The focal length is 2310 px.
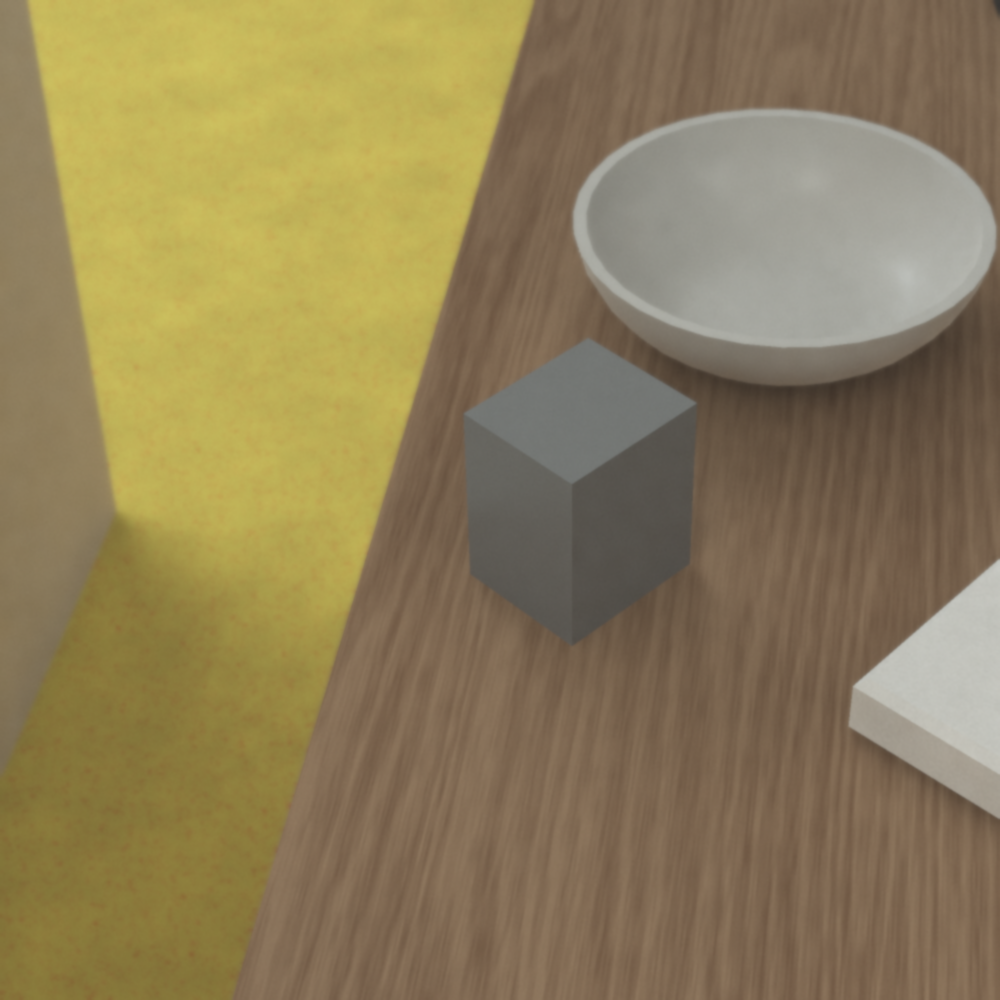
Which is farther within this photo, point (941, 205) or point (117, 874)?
point (117, 874)

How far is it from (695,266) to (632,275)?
2.0 centimetres

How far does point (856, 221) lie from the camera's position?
0.563 meters

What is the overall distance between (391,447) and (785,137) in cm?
95.2

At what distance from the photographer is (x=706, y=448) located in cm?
51.4

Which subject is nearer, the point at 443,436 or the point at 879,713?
the point at 879,713

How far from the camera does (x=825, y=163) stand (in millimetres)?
567

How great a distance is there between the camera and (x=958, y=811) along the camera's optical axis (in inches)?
17.02

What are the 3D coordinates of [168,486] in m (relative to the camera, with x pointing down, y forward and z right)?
(-0.009, 1.482, -0.213)

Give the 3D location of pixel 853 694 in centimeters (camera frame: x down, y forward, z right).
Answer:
(3.7, 44.1, 6.7)

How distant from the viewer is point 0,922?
3.995 ft

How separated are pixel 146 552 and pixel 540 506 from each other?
101.0cm

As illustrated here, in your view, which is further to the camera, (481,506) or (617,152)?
(617,152)

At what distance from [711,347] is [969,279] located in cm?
6.1

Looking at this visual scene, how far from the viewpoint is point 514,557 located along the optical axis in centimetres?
46.8

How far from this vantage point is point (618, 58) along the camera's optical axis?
0.642 metres

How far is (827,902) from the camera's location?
0.417m
